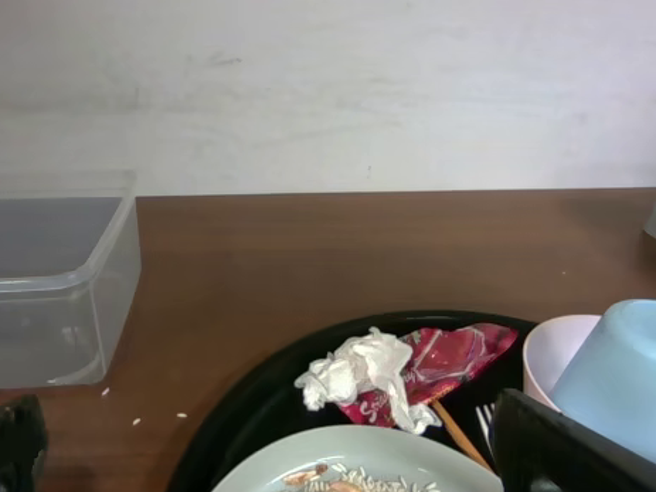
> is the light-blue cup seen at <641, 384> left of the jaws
Nope.
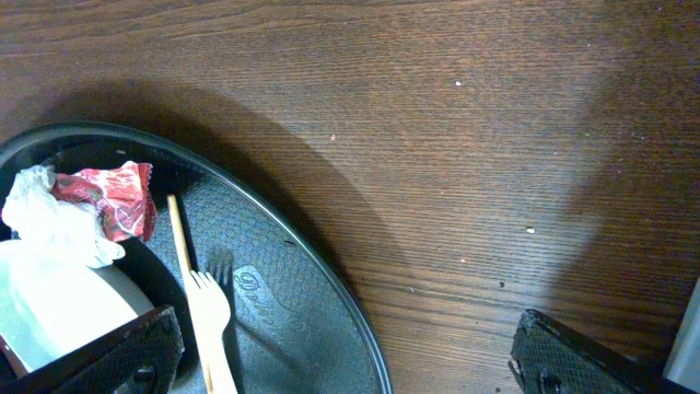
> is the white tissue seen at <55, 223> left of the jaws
Yep.
